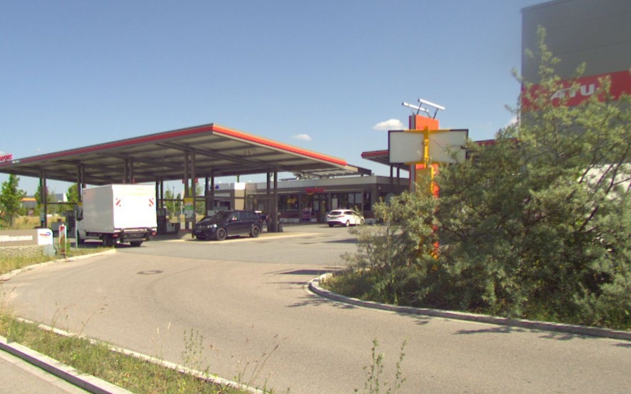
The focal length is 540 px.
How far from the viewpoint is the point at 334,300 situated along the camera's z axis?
31.9ft

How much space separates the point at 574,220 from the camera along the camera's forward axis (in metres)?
8.13

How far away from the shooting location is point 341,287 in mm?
11606

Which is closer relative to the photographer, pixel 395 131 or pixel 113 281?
pixel 395 131

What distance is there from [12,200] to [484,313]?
6146 cm

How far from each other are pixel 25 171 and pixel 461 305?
46.6 meters

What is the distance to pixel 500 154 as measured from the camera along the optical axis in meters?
8.65

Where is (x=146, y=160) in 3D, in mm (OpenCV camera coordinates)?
(-12883, -2719, 39951)

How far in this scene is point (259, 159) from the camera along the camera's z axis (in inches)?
1443

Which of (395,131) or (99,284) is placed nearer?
(395,131)

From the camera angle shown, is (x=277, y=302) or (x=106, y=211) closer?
(x=277, y=302)

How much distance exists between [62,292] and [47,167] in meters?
37.0

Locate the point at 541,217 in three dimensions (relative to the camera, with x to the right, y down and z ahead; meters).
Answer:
(3.56, 0.33, 9.22)

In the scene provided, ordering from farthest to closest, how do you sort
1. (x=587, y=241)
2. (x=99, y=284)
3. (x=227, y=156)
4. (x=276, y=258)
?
(x=227, y=156) > (x=276, y=258) > (x=99, y=284) > (x=587, y=241)

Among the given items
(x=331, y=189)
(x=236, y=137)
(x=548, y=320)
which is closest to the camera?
(x=548, y=320)

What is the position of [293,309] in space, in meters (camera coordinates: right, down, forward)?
(-0.37, 1.86, 9.12)

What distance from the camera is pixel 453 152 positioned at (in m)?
9.08

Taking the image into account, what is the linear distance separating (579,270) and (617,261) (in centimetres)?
52

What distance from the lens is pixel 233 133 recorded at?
97.8ft

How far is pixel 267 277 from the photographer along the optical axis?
45.7 ft

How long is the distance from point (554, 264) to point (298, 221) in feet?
159

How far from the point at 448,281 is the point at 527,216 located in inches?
77.3

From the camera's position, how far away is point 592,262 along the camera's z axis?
8.36m
